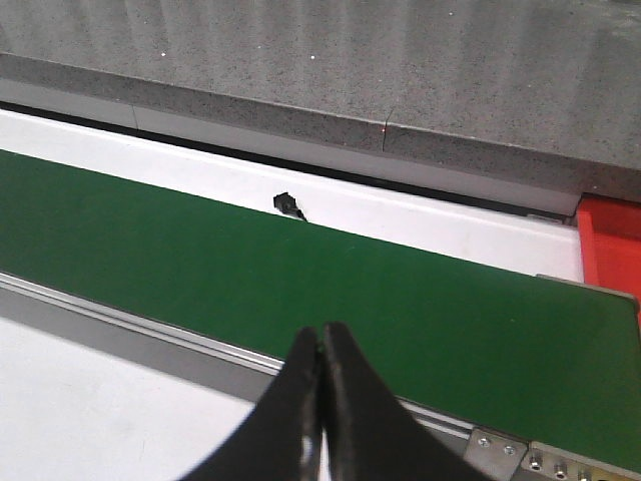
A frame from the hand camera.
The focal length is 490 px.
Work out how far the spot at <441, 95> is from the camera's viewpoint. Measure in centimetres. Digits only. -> 60.9
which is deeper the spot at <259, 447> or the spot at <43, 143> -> spot at <43, 143>
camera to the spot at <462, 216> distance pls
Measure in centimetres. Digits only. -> 58.2
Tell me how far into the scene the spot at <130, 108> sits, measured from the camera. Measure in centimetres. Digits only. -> 68.9
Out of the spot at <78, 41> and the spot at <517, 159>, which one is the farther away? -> spot at <78, 41>
